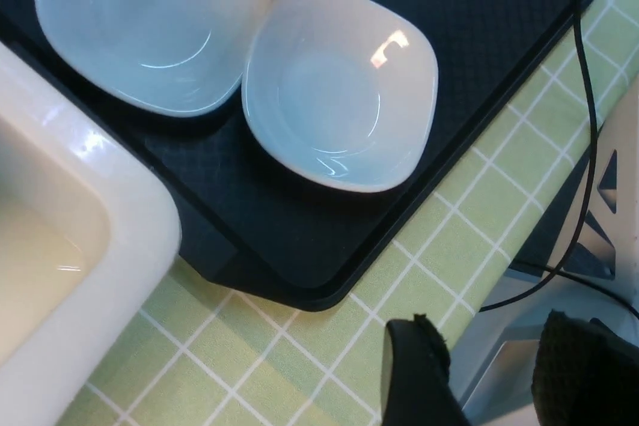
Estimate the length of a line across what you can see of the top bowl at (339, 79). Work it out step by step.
Real size: about 12.2 cm
Opposite edges: (247, 64), (432, 117)
Apparent size = sqrt((432 - 247)^2 + (117 - 64)^2) = 192 px
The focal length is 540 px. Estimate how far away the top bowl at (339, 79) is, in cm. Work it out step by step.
Depth = focal length * real size / apparent size = 540 * 12.2 / 192 = 34.3 cm
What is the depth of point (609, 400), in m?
0.09
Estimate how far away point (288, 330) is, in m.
0.34
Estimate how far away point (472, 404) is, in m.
0.60
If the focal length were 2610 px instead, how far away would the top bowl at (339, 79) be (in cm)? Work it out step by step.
Depth = focal length * real size / apparent size = 2610 * 12.2 / 192 = 165.8 cm
